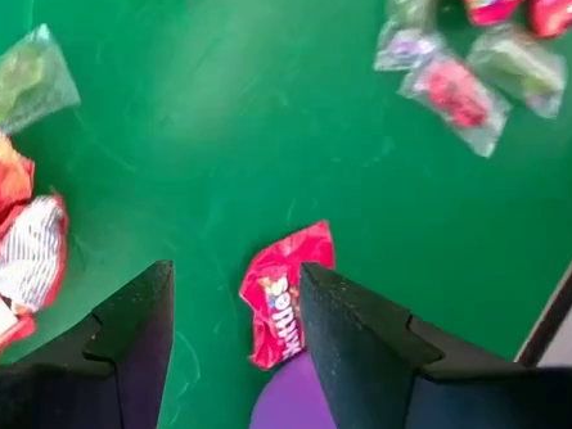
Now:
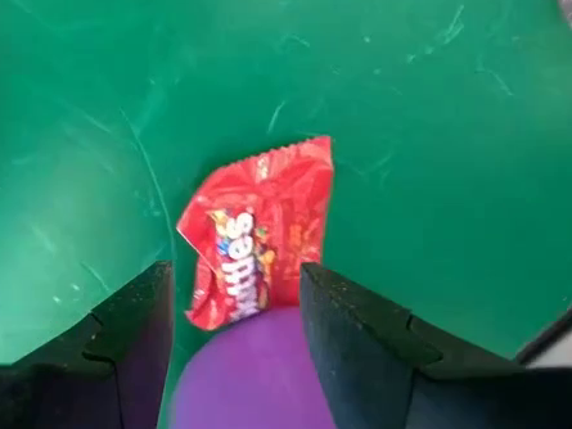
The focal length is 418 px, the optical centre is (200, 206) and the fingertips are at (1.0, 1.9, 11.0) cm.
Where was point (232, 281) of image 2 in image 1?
[280, 327]
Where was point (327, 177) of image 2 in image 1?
[329, 246]
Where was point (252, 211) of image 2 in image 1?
[286, 275]
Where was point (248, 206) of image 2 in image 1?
[283, 272]
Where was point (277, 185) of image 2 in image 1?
[298, 256]
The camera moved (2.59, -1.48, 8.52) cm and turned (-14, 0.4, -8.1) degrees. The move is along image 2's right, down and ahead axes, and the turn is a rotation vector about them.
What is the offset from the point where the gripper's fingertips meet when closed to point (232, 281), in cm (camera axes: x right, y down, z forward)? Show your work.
Match in image 1: (280, 327)
Lens distortion: small
Corrected for the turn = (280, 327) rotated by (14, -0.4, 8.1) degrees = (264, 231)
Parallax in y = 231 − 281 = -50 px
Pixels from centre = 231 − 206 = 25 px
Depth = (focal length × move down − pixels from centre × move ahead) ÷ parallax = (418 × (-1.48) − 25 × 8.52) ÷ (-50) = (-618.64 − 213) ÷ (-50) = -831.64 ÷ (-50) = 16.6 cm
Right of the camera = (x − centre x) × depth ÷ focal length = (232 − 200) × 16.6 ÷ 418 = 1.3 cm
Down from the camera = (y − centre y) × depth ÷ focal length = (281 − 206) × 16.6 ÷ 418 = 3.0 cm
Offset = (right, down, depth) − fingertips = (1.3, 3.0, 16.6) − (1.0, 1.9, 11.0) = (0.3, 1.1, 5.6) cm
Is that point where the fingertips would close? no
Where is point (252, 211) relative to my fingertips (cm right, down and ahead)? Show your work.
Match in image 1: (286, 275)
Lens distortion: small
Corrected for the turn = (286, 275) rotated by (14, -0.4, 8.1) degrees = (279, 184)
Parallax in x = 279 − 252 = 27 px
Pixels from centre = 279 − 200 = 79 px
Depth = (focal length × move right − pixels from centre × move ahead) ÷ parallax = (418 × 2.59 − 79 × 8.52) ÷ 27 = (1082.62 − 673.08) ÷ 27 = 409.54 ÷ 27 = 15.2 cm
Right of the camera = (x − centre x) × depth ÷ focal length = (252 − 200) × 15.2 ÷ 418 = 1.9 cm
Down from the camera = (y − centre y) × depth ÷ focal length = (211 − 206) × 15.2 ÷ 418 = 0.2 cm
Offset = (right, down, depth) − fingertips = (1.9, 0.2, 15.2) − (1.0, 1.9, 11.0) = (0.9, -1.7, 4.2) cm
Is that point where the fingertips would close? no
